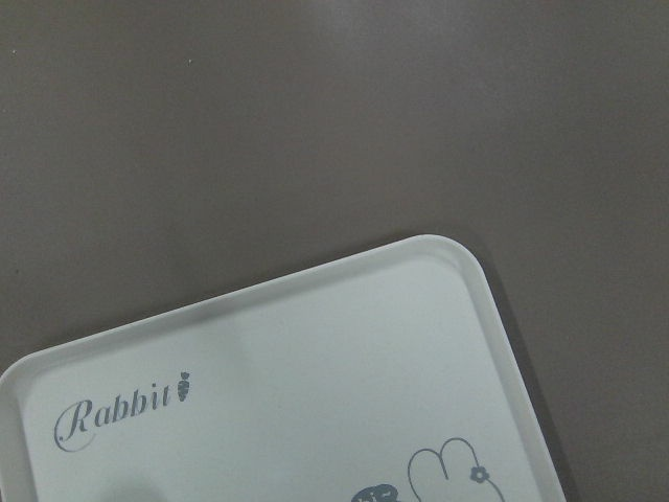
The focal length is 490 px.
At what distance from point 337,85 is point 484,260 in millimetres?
152

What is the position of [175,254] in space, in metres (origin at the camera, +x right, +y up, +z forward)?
(-0.102, 0.000, 0.310)

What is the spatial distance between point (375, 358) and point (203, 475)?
0.402ft

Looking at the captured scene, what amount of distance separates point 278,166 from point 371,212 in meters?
0.07

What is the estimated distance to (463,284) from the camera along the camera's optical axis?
30.3 centimetres

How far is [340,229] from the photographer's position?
312mm

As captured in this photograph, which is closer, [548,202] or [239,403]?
[239,403]

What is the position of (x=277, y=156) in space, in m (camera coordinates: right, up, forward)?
(-0.038, 0.064, 0.321)

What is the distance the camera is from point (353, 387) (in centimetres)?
29.4

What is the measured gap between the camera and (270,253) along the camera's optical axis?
0.31 m

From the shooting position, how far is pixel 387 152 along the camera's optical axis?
1.051 ft

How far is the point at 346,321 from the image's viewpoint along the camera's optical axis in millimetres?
301

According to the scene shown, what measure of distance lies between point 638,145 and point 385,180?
16.9 centimetres

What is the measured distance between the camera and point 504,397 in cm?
29.1

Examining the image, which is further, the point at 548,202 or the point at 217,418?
the point at 548,202

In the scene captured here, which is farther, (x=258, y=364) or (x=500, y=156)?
(x=500, y=156)

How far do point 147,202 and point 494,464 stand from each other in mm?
268

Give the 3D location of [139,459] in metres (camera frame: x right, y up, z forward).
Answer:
(-0.116, -0.122, 0.287)

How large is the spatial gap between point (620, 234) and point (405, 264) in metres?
0.14

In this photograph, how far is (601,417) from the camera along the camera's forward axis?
291 millimetres

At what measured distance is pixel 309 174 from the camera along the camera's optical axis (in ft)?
1.04
